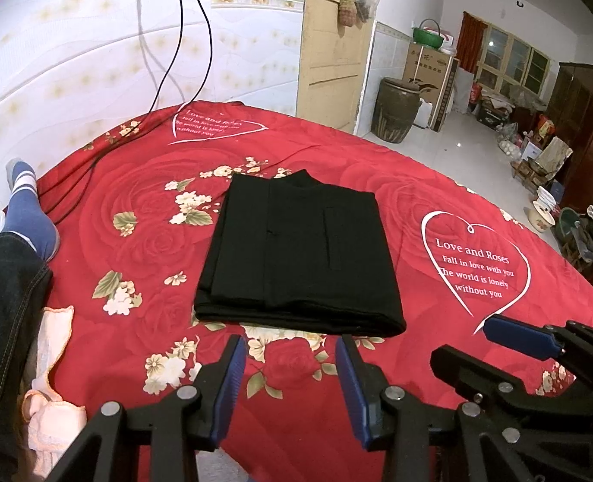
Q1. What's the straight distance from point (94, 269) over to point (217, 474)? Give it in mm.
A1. It's about 273 mm.

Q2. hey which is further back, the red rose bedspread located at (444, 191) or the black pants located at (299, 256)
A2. The red rose bedspread is more distant.

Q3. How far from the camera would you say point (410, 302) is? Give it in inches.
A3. It's 10.6 in away.

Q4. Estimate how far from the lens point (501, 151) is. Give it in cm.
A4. That's 252.8 cm.

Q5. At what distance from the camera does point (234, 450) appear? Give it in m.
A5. About 0.157 m.

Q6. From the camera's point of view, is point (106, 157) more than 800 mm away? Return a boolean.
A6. false

